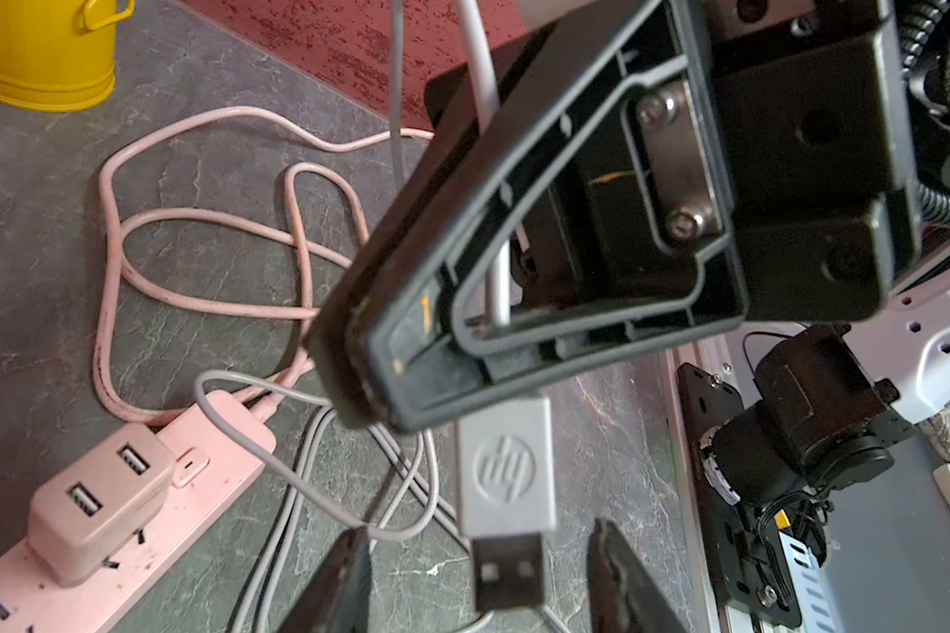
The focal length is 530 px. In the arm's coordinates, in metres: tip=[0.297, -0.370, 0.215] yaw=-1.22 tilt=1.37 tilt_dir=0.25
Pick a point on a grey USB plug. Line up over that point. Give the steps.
Grey USB plug: at (504, 475)
Where the gripper would land: (478, 548)
Gap right in the picture ≈ -0.004 m
Gap up in the picture ≈ 0.003 m
Picture right, in the arm's axes = (cos(yaw), sin(yaw)) = (cos(-1.22), sin(-1.22)) = (0.344, -0.939)
Picture up, in the arm's axes = (-sin(yaw), cos(yaw)) = (0.939, 0.344)
Move = gap right × picture right + gap up × picture up = -0.004 × (0.344, -0.939) + 0.003 × (0.939, 0.344) = (0.001, 0.005) m
New position = tip + move = (0.297, -0.370) + (0.001, 0.005) = (0.298, -0.365) m
Distance to move = √(0.001² + 0.005²) = 0.005 m
Lined up before the move (within 0.02 m)? 0.005 < 0.02, so yes
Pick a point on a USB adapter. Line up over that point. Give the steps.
USB adapter: at (99, 499)
Where the gripper would land: (478, 548)
Gap right in the picture ≈ -0.084 m
Gap up in the picture ≈ 0.049 m
Picture right, in the arm's axes = (cos(yaw), sin(yaw)) = (cos(-1.22), sin(-1.22)) = (0.344, -0.939)
Picture up, in the arm's axes = (-sin(yaw), cos(yaw)) = (0.939, 0.344)
Move = gap right × picture right + gap up × picture up = -0.084 × (0.344, -0.939) + 0.049 × (0.939, 0.344) = (0.017, 0.096) m
New position = tip + move = (0.297, -0.370) + (0.017, 0.096) = (0.314, -0.274) m
Distance to move = √(0.017² + 0.096²) = 0.097 m
Lined up before the move (within 0.02 m)? 0.097 ≥ 0.02, so no
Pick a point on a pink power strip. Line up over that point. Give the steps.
Pink power strip: at (53, 606)
Where the gripper would land: (478, 548)
Gap right in the picture ≈ -0.090 m
Gap up in the picture ≈ 0.031 m, ignoring height (the point only appears below the landing spot because of the viewpoint)
Picture right, in the arm's axes = (cos(yaw), sin(yaw)) = (cos(-1.22), sin(-1.22)) = (0.344, -0.939)
Picture up, in the arm's axes = (-sin(yaw), cos(yaw)) = (0.939, 0.344)
Move = gap right × picture right + gap up × picture up = -0.090 × (0.344, -0.939) + 0.031 × (0.939, 0.344) = (-0.002, 0.095) m
New position = tip + move = (0.297, -0.370) + (-0.002, 0.095) = (0.295, -0.275) m
Distance to move = √((-0.002)² + 0.095²) = 0.095 m
Lined up before the move (within 0.02 m)? 0.095 ≥ 0.02, so no
